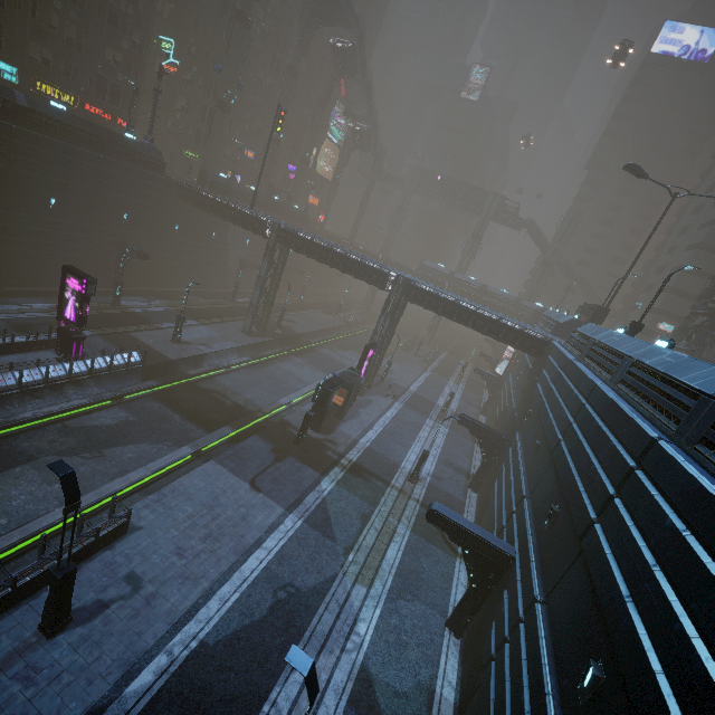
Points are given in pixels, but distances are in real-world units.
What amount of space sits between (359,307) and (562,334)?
5014 centimetres

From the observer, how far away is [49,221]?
2923 centimetres

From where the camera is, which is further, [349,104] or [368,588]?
[349,104]

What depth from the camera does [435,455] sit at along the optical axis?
29.4m

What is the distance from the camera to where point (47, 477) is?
16.3 meters

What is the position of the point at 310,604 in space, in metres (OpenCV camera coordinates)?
(-1.90, 9.89, 14.28)

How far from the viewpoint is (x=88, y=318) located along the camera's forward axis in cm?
2883

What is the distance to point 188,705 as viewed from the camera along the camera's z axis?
10.3m

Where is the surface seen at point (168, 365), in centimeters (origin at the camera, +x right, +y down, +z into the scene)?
(-1453, 64, 2744)

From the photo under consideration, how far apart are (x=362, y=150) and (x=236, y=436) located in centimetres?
6350

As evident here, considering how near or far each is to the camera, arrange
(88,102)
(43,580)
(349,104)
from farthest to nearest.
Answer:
(349,104), (88,102), (43,580)

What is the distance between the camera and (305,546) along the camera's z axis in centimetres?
1669

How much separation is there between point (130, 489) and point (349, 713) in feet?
42.6

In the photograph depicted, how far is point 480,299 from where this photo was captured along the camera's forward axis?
61.3m

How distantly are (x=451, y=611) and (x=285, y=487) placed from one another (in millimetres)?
10008

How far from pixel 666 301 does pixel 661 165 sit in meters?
40.7

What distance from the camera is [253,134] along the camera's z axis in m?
57.7

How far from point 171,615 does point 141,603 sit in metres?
1.09

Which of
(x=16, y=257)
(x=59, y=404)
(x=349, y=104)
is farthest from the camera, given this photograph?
(x=349, y=104)

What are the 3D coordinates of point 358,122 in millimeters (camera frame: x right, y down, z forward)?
(102, -43046, 65438)

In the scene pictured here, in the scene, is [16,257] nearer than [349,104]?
Yes

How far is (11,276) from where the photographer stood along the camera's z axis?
28.8m

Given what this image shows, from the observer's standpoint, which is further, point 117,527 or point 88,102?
point 88,102
